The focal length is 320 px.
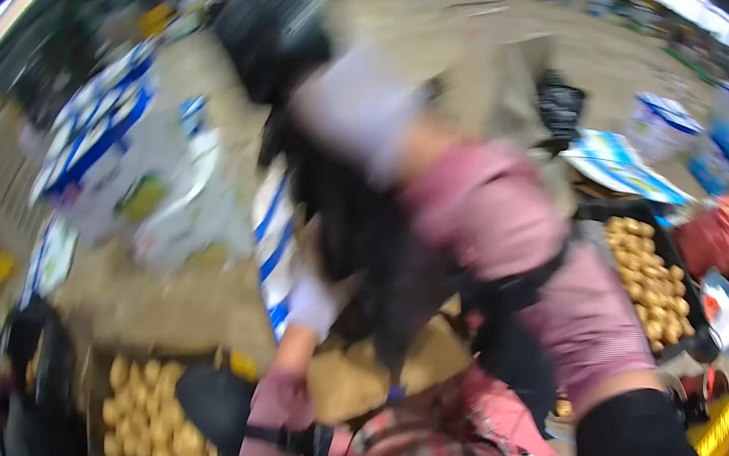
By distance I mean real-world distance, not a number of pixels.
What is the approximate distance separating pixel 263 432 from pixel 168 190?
733 mm

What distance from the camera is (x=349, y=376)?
46.4cm

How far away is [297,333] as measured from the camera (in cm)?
39.9

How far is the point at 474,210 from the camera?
0.196m

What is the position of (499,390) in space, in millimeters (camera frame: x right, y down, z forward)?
(206, 254, 415)

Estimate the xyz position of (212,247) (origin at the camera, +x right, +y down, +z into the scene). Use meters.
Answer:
(-0.528, 0.058, 1.007)

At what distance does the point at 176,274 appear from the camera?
99.2cm

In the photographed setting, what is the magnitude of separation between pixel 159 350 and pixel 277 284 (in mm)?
498

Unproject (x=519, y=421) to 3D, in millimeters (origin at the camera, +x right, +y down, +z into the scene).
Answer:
(237, 307, 388)

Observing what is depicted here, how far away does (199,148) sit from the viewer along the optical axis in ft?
3.232

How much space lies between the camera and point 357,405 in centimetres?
42.0

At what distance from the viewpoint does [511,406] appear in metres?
0.400

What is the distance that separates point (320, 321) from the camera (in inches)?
16.14

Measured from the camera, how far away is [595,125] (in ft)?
4.807
